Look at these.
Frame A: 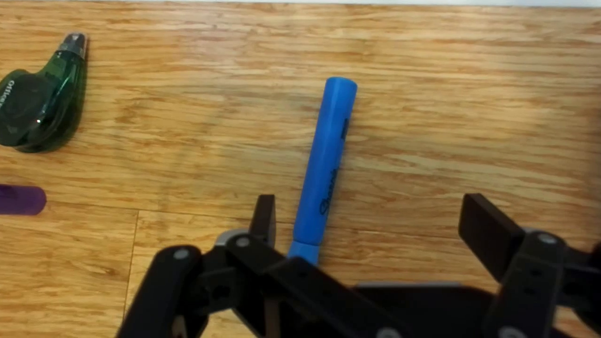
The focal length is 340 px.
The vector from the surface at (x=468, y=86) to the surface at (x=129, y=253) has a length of 223 millimetres.
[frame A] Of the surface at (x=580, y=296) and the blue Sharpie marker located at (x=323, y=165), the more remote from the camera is the blue Sharpie marker located at (x=323, y=165).
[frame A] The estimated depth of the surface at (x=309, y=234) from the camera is 180 millimetres.
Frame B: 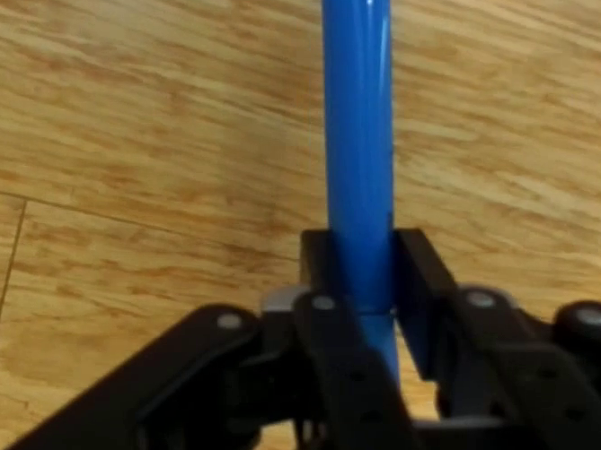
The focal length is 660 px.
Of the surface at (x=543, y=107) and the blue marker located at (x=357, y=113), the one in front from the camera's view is the blue marker located at (x=357, y=113).
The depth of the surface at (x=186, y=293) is 205 millimetres.
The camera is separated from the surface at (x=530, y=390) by 99 millimetres.
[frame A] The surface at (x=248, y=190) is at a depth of 205 millimetres.
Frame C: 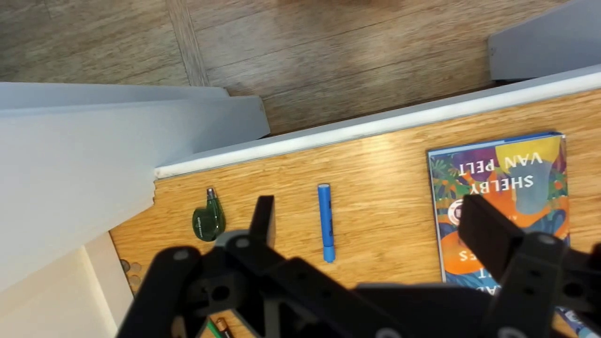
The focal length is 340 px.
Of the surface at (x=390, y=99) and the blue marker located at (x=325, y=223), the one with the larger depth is the surface at (x=390, y=99).
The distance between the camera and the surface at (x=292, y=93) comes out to 1239 millimetres.
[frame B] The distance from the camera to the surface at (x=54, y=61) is 190 millimetres.
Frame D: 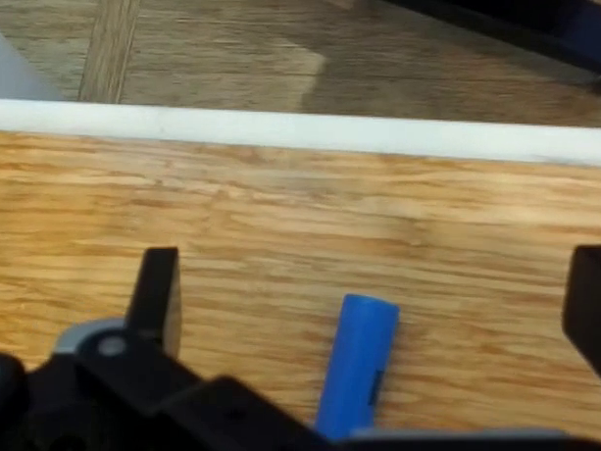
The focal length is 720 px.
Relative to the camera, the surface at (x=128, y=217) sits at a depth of 269 millimetres.
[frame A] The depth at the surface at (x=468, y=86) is 198 millimetres.
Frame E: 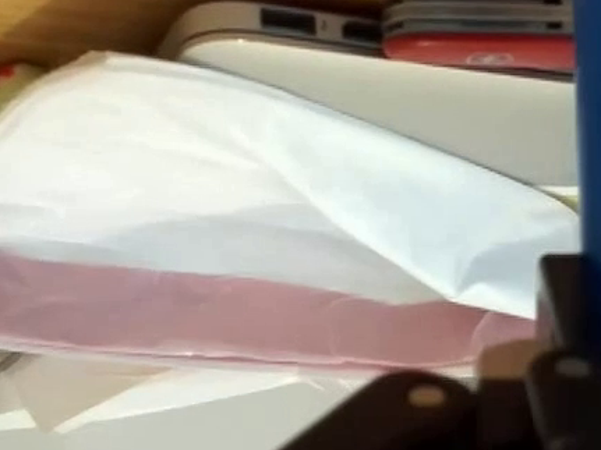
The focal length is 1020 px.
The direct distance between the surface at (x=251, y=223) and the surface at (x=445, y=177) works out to 60 millimetres.
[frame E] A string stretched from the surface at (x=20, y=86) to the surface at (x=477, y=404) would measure 177 millimetres.
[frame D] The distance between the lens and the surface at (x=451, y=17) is 991 millimetres.
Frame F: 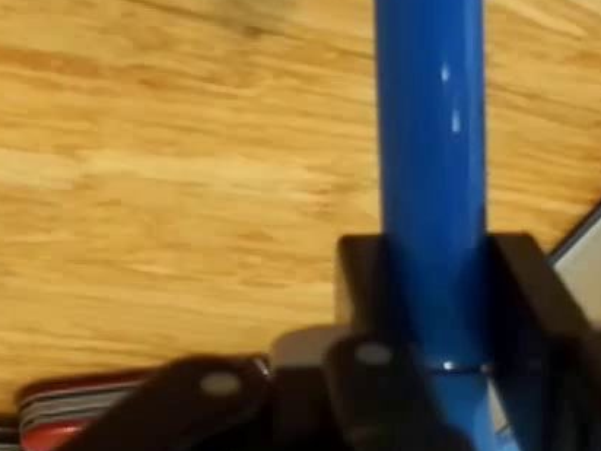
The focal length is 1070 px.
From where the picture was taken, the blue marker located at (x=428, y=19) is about 157 millimetres away.
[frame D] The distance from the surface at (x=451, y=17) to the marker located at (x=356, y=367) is 852 millimetres.
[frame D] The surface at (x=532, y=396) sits 237 millimetres from the camera.
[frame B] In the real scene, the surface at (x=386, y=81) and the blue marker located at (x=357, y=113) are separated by 11 millimetres, point to point.
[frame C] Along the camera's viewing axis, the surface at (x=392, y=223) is 503 millimetres out.
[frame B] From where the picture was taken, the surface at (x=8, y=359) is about 195 millimetres away.
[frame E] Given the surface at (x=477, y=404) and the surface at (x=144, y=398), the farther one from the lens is the surface at (x=144, y=398).
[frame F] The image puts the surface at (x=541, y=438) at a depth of 140 millimetres.
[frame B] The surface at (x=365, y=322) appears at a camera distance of 165 millimetres.
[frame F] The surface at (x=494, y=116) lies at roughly 271 millimetres from the camera.
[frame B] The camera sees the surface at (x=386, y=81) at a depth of 161 millimetres.
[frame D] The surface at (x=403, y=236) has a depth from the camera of 255 millimetres.
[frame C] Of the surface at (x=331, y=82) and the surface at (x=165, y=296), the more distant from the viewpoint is the surface at (x=331, y=82).
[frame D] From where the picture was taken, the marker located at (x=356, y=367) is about 227 millimetres away.
